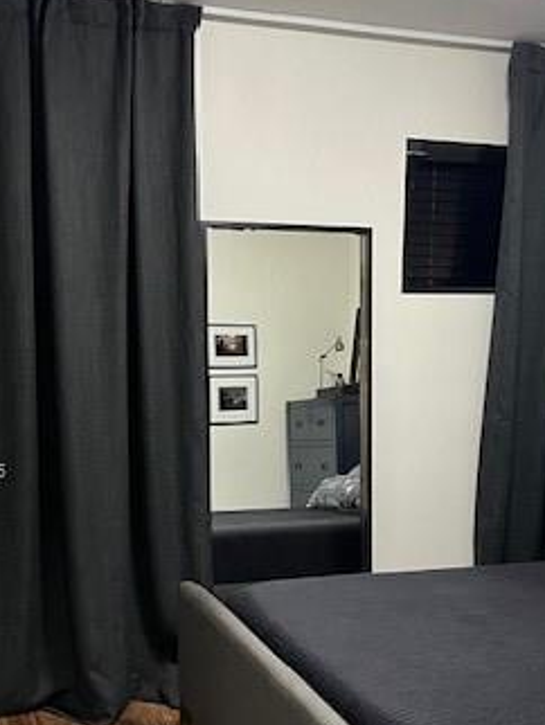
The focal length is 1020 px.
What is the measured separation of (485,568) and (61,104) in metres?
2.19

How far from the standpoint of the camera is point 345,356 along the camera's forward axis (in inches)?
160

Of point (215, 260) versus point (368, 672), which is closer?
point (368, 672)

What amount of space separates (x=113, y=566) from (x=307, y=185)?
160 centimetres

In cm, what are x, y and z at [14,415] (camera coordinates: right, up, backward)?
(-89, -19, -355)

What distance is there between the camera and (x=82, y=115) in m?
3.62

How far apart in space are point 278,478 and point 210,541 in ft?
1.22

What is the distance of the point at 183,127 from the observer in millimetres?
3730

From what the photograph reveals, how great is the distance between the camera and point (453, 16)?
3.82m

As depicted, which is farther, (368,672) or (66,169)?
(66,169)

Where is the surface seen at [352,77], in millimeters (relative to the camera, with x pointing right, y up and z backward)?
(305, 1071, -4017)

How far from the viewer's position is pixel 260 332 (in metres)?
3.93

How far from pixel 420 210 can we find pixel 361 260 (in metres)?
0.32

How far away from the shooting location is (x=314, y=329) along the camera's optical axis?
4.01 meters

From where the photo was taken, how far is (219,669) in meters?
2.93

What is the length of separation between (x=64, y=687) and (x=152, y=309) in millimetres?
1418

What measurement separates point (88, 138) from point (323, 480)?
1.56m

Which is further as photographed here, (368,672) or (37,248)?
(37,248)

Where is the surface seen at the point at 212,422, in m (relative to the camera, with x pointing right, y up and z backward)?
(-0.23, -0.23, -3.87)

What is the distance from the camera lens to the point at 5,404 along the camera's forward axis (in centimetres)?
356

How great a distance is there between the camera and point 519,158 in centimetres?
414
